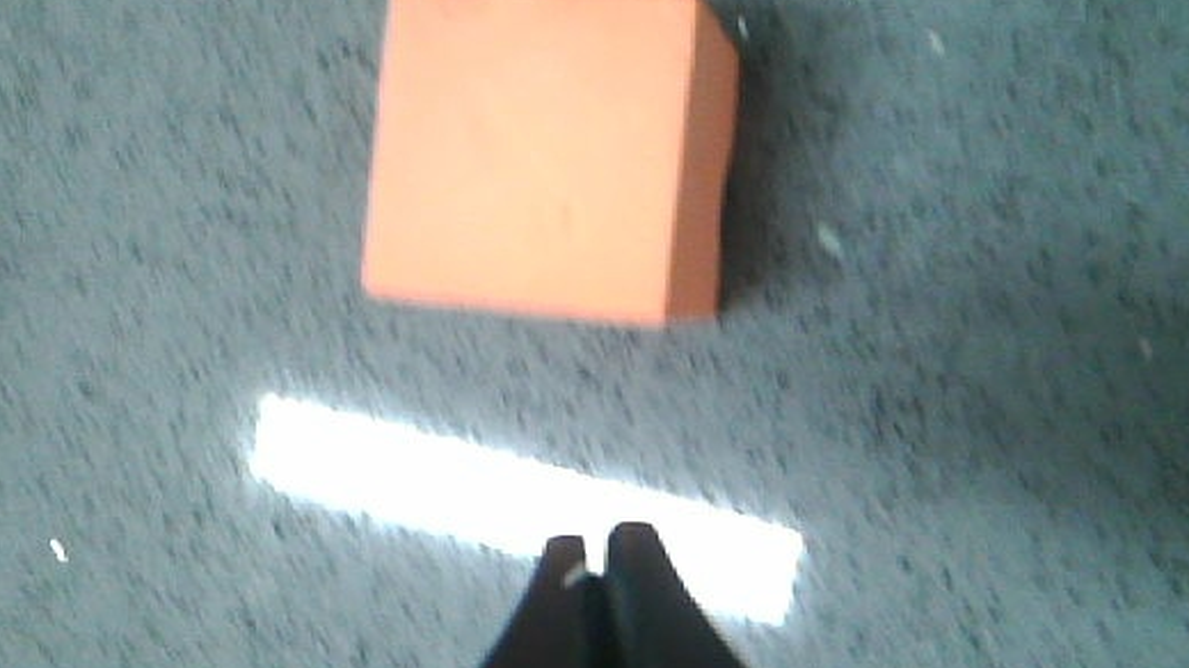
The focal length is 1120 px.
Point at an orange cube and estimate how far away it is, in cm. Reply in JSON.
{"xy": [554, 115], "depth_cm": 20.5}
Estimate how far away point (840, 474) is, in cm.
25.1
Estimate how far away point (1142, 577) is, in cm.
23.6
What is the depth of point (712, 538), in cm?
25.8
